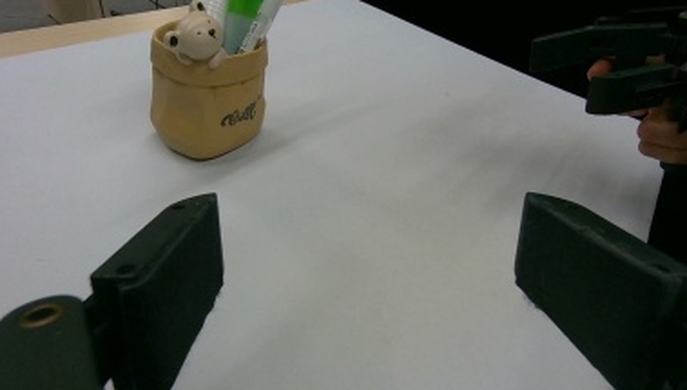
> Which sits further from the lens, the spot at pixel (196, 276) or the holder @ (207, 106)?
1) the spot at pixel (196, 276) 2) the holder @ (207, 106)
2)
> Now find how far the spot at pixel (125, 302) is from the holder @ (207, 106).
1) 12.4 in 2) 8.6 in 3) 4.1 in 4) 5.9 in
2)
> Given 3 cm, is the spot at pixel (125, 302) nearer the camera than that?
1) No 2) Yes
1)
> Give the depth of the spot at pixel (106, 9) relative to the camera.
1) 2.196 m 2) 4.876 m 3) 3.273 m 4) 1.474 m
4)
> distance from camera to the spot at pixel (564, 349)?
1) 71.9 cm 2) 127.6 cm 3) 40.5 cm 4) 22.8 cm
4)
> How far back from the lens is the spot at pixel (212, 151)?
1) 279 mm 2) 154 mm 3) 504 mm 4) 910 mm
1)
